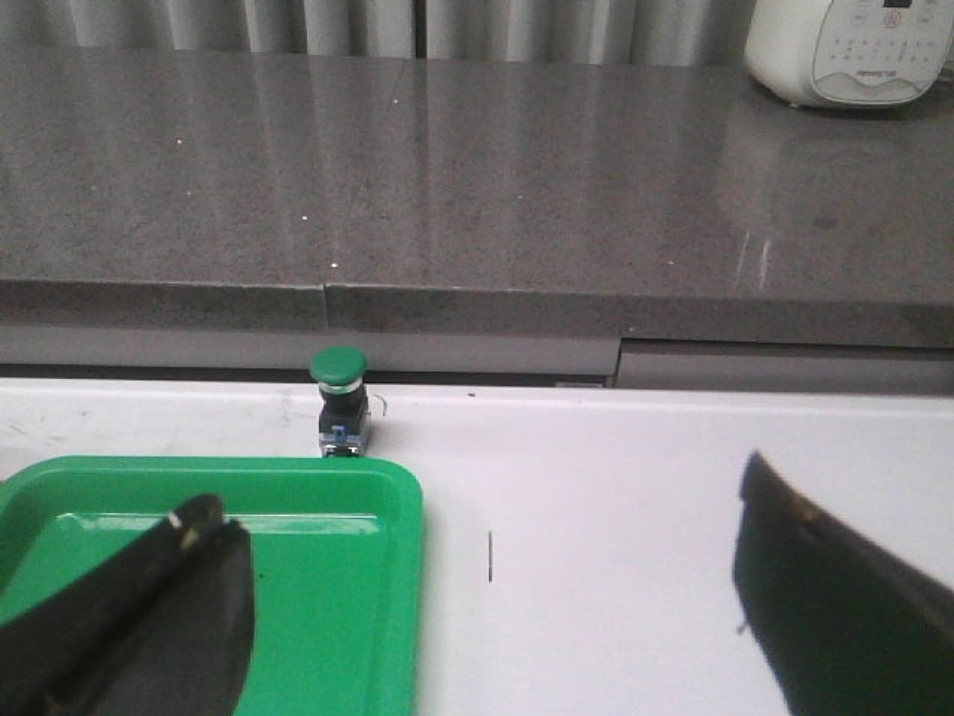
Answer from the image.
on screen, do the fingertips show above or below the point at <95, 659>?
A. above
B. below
A. above

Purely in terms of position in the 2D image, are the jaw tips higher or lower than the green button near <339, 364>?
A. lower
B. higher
A. lower

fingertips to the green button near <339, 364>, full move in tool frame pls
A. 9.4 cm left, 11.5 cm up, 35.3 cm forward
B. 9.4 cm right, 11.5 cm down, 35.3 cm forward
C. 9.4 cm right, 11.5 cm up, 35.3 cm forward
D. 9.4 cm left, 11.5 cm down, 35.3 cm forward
D. 9.4 cm left, 11.5 cm down, 35.3 cm forward

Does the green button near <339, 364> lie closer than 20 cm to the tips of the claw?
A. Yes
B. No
B. No

